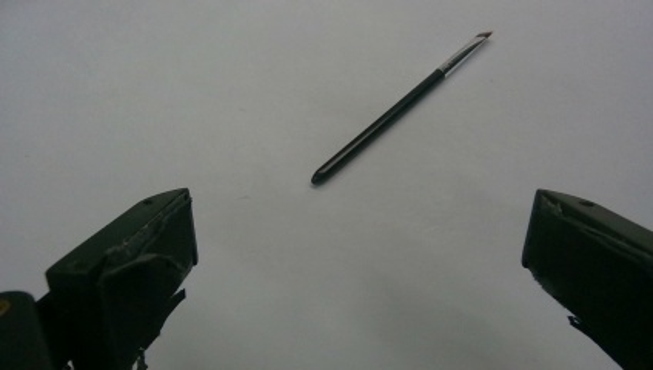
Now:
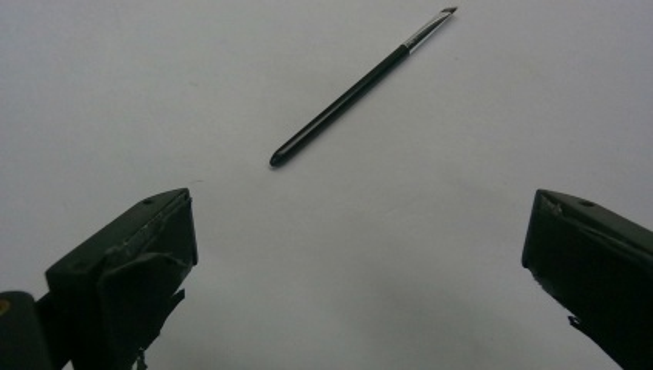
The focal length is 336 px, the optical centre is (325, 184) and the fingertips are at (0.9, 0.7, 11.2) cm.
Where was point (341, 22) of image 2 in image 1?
[378, 49]
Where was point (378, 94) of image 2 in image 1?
[414, 116]
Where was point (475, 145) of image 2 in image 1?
[511, 164]
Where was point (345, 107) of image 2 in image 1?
[383, 128]
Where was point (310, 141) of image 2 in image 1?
[349, 160]
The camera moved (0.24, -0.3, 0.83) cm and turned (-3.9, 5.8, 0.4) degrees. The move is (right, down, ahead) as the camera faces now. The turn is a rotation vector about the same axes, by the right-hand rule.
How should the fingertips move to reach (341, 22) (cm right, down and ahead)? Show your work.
Same point in image 1: (378, 49)
Lens distortion: small
Without the rotation = (378, 49) rotated by (3.9, -5.8, -0.4) degrees = (344, 23)
Disparity in x = 344 - 341 = 3 px, too small to triangulate
Depth ~ 21.1 cm
Right of the camera = (x - centre x) * depth / focal length = (341 - 325) * 21.1 / 336 = 1.0 cm
Down from the camera = (y - centre y) * depth / focal length = (22 - 184) * 21.1 / 336 = -10.2 cm
From the fingertips = (right, down, depth) - fingertips = (1.0, -10.2, 21.1) - (0.9, 0.7, 11.2) = (0.1, -10.9, 9.9) cm
Between the fingers? no
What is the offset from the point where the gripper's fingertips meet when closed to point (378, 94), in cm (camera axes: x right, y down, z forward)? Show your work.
Same point in image 1: (414, 116)
Lens distortion: small
Without the rotation = (414, 116) rotated by (3.9, -5.8, -0.4) degrees = (379, 93)
Disparity in x = 379 - 378 = 1 px, too small to triangulate
Depth ~ 18.7 cm
Right of the camera = (x - centre x) * depth / focal length = (378 - 325) * 18.7 / 336 = 2.9 cm
Down from the camera = (y - centre y) * depth / focal length = (94 - 184) * 18.7 / 336 = -5.0 cm
From the fingertips = (right, down, depth) - fingertips = (2.9, -5.0, 18.7) - (0.9, 0.7, 11.2) = (2.0, -5.7, 7.5) cm
Between the fingers? no
